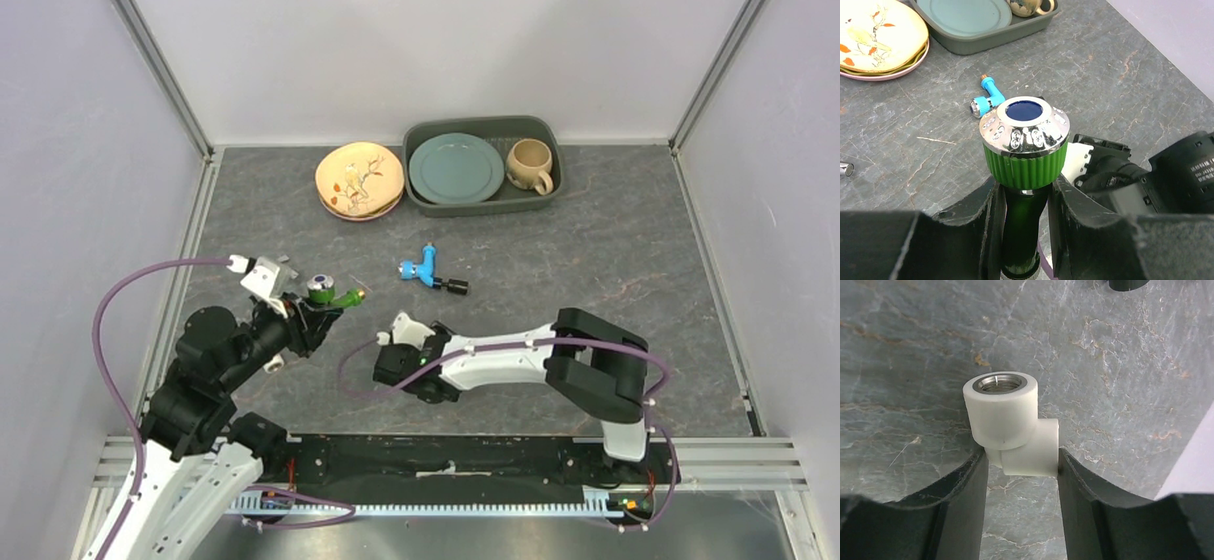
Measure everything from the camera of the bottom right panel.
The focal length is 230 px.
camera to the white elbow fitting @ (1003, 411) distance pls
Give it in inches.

About 4.3 in.

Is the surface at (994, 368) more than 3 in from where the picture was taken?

yes

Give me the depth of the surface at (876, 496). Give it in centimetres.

The camera is 11.8 cm from the surface at (876, 496).

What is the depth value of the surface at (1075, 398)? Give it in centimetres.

It's roughly 19.5 cm from the lens.

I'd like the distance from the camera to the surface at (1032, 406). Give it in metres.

The camera is 0.118 m from the surface at (1032, 406).

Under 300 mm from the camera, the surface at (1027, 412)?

yes

